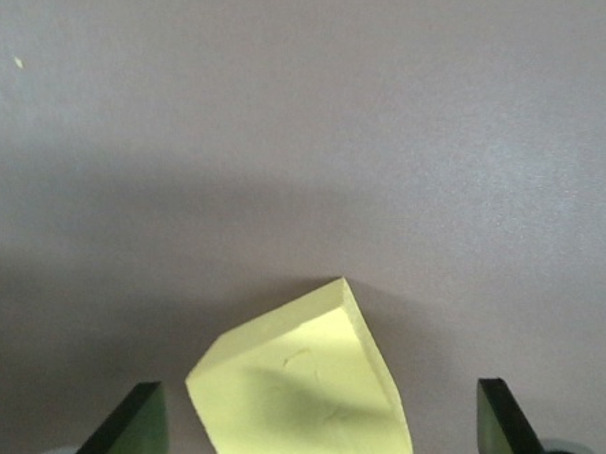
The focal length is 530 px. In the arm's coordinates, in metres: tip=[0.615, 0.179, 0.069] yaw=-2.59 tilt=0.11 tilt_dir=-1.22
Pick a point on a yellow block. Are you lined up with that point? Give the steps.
Yellow block: pixel (302, 409)
Where the gripper would land: (325, 364)
Gap right in the picture ≈ -0.007 m
Gap up in the picture ≈ -0.016 m
Picture right, in the arm's axes = (cos(yaw), sin(yaw)) = (cos(-2.59), sin(-2.59)) = (-0.852, -0.524)
Picture up, in the arm's axes = (-sin(yaw), cos(yaw)) = (0.524, -0.852)
Move = gap right × picture right + gap up × picture up = -0.007 × (-0.852, -0.524) + (-0.016) × (0.524, -0.852) = (-0.002, 0.017) m
Target = tip + move = (0.615, 0.179) + (-0.002, 0.017) = (0.613, 0.196) m
Distance to move = √((-0.002)² + 0.017²) = 0.017 m
Lined up (within 0.02 m)? 0.017 < 0.02, so yes
